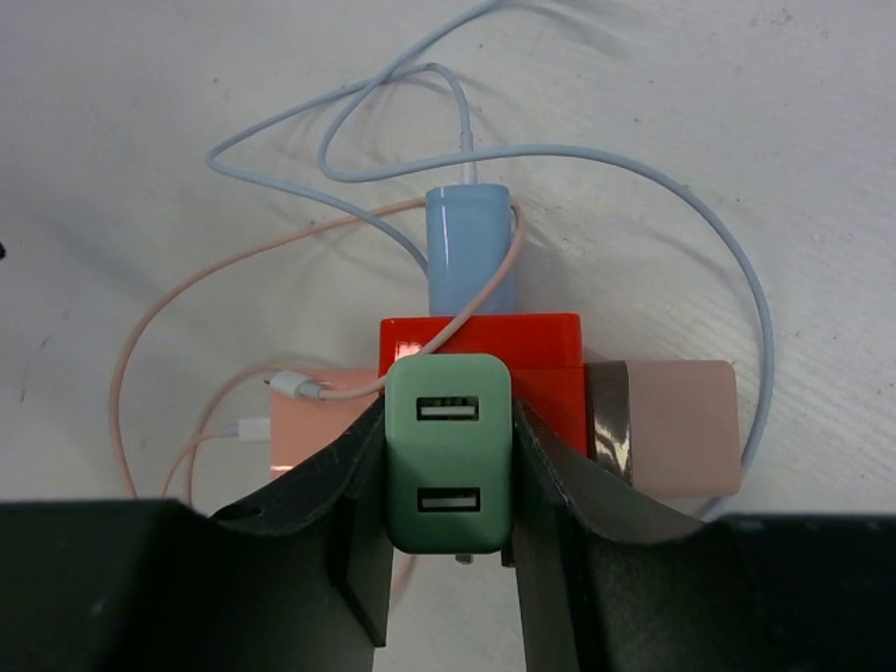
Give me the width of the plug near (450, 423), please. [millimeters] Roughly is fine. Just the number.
25
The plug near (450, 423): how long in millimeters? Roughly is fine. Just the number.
40
